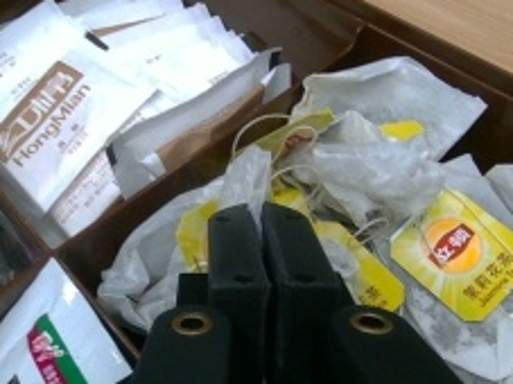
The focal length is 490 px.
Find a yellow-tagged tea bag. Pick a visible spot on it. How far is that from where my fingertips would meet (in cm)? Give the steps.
Where the fingertips would meet: pixel (243, 254), depth ≈ 11.2 cm
Yellow-tagged tea bag: pixel (459, 251), depth ≈ 13.4 cm
Forward = object depth - fingertip depth = 13.4 - 11.2 = 2.2 cm
Right of the fingertips ≈ 6.1 cm
Down from the fingertips ≈ 0.1 cm
Straight-line distance = sqrt(forward^2 + right^2 + down^2) = sqrt(2.2^2 + 6.1^2 + 0.1^2) = 6.5 cm
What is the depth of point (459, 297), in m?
0.131
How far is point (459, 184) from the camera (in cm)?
14.2
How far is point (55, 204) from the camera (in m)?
0.162
